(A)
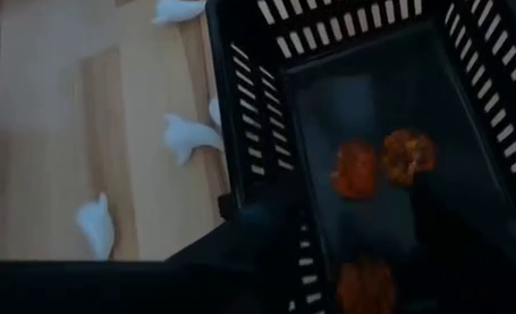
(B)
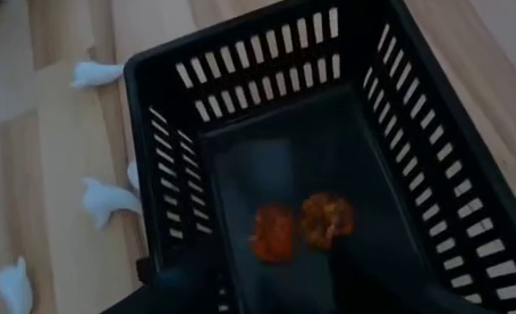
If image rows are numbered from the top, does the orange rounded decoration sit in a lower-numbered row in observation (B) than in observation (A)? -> No
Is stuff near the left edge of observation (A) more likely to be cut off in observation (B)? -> Yes
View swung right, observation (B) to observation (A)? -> No
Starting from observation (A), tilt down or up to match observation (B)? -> Up
